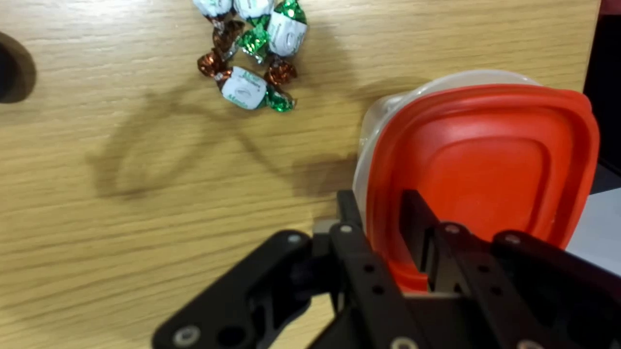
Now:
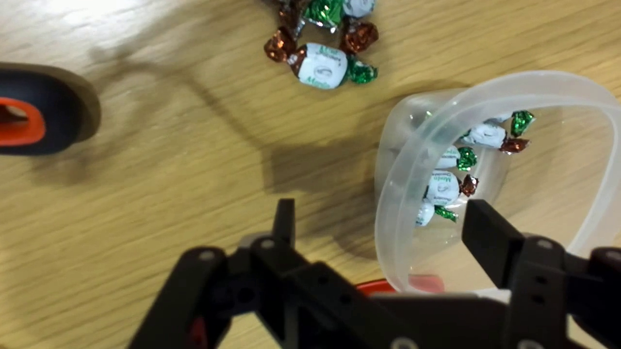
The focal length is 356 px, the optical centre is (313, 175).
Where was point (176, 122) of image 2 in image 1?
[105, 106]
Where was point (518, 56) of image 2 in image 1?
hidden
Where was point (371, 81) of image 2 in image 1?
[288, 111]
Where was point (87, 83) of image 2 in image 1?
[28, 53]
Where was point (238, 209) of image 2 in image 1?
[148, 198]
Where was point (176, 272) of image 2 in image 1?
on the gripper
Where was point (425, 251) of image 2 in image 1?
hidden
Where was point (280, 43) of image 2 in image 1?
[210, 61]
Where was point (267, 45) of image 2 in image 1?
[200, 60]
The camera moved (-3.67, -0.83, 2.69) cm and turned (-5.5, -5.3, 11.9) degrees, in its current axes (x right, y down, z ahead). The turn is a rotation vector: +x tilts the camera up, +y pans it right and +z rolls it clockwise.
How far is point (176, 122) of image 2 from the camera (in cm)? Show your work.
Match in image 1: (105, 106)
Lens distortion: small
Without the rotation = (105, 106) rotated by (5.5, 5.3, -11.9) degrees = (131, 114)
Parallax in x = 131 - 176 = -45 px
Pixels from centre = 131 - 313 = -182 px
Depth = (focal length · move right - pixels from centre · move ahead) / parallax = (356 · (-3.67) - (-182) · 2.69) / (-45) = (-1306.52 - (-489.58)) / (-45) = -816.94 / (-45) = 18.2 cm
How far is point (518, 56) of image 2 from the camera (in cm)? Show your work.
Match in image 1: hidden, so can't triangulate
Estimated depth ≈ 20.6 cm
